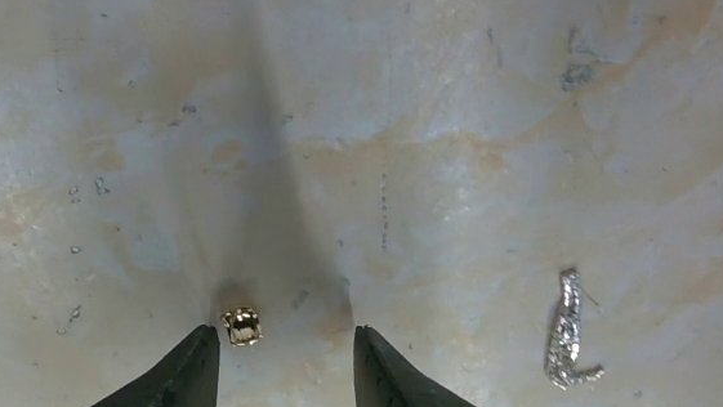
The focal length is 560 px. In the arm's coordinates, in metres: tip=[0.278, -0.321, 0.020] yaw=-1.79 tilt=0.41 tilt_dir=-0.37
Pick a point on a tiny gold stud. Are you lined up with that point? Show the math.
Tiny gold stud: pixel (242, 326)
Spot straight below the gripper: (279, 316)
Error right in the image ≈ -0.010 m
Error up in the image ≈ -0.002 m
Image right, in the arm's axes = (cos(yaw), sin(yaw)) = (cos(-1.79), sin(-1.79)) = (-0.217, -0.976)
Image up, in the arm's axes = (-sin(yaw), cos(yaw)) = (0.976, -0.217)
Move = error right × image right + error up × image up = -0.010 × (-0.217, -0.976) + (-0.002) × (0.976, -0.217) = (0.000, 0.010) m
Target = tip + move = (0.278, -0.321) + (0.000, 0.010) = (0.278, -0.311) m
Length of the move = √(0.000² + 0.010²) = 0.010 m
Lined up (within 0.02 m)? 0.010 < 0.02, so yes
